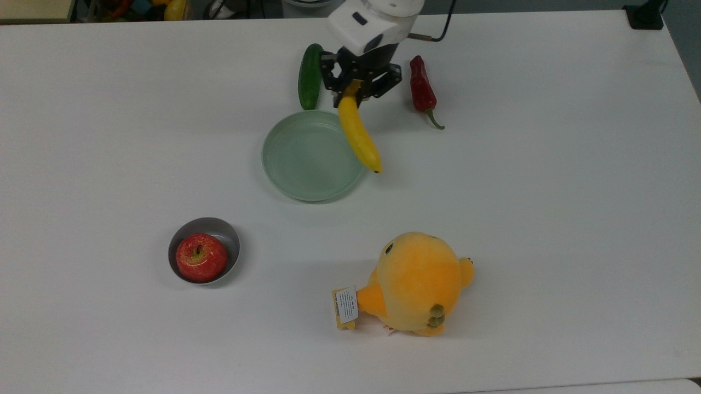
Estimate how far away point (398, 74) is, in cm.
76.7
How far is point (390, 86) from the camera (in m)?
0.784
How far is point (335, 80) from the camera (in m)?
0.786
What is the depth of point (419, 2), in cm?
62.6
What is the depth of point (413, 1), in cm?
61.7
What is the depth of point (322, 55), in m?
0.742
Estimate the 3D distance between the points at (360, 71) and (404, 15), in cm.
14.2
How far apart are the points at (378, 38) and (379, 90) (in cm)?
16.2
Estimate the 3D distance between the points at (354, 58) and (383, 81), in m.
0.094
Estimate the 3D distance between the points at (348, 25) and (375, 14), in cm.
3.9
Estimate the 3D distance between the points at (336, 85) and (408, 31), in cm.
16.1
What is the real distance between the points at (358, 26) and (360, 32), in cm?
0.9
